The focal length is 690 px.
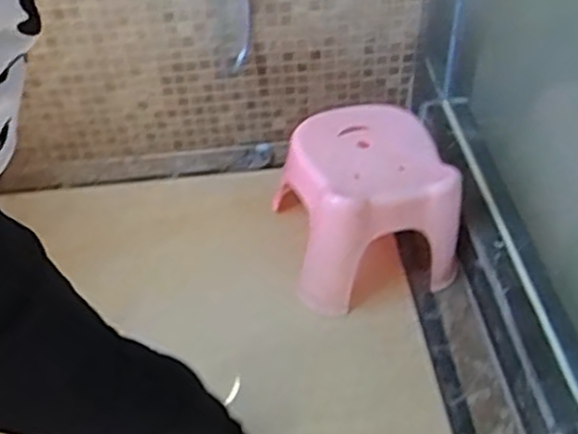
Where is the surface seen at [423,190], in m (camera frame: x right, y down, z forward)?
(0.219, -0.043, 1.123)

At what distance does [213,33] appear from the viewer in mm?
1321

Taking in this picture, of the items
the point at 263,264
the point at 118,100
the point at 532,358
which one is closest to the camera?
the point at 532,358

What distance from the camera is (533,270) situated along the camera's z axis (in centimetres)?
110.8

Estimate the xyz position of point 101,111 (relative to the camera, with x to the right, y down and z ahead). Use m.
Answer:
(-0.390, -0.220, 1.448)

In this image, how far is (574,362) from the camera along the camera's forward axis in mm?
973

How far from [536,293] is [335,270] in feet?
1.062

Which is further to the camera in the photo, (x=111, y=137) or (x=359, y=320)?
(x=111, y=137)

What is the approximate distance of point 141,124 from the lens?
1488 mm

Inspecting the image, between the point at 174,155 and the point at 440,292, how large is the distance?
0.667 metres

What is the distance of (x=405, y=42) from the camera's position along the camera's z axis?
1399 mm

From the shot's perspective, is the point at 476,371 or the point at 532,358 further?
the point at 476,371

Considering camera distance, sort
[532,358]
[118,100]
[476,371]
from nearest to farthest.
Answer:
[532,358] < [476,371] < [118,100]

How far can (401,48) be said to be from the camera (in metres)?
1.405

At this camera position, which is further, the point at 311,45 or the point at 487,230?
the point at 311,45

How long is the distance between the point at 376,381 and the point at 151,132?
74.6 cm

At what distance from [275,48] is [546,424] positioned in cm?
85.0

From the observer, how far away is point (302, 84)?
1457mm

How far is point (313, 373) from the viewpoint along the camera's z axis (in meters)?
1.138

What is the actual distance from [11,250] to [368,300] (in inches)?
31.21

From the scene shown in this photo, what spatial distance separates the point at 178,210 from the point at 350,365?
19.80 inches

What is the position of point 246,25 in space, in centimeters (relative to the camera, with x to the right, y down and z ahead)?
(-8.1, -36.4, 131.5)

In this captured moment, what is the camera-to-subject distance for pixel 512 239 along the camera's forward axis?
114.1cm
